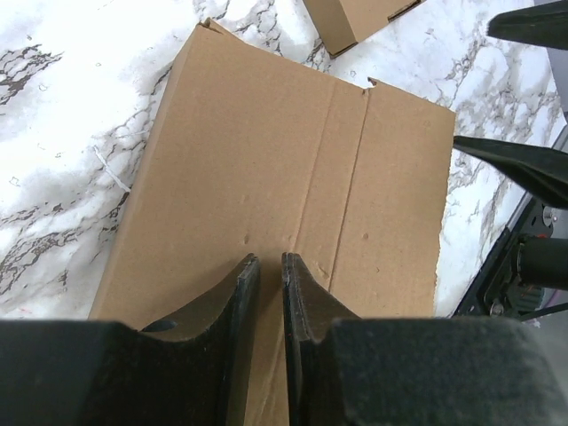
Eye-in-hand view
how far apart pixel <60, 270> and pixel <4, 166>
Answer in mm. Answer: 56
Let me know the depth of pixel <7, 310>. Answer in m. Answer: 0.166
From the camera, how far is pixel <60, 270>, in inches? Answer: 7.0
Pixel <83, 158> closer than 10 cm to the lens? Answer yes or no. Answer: No
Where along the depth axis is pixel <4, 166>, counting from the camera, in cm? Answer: 16.4
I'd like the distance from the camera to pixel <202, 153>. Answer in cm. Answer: 15.2
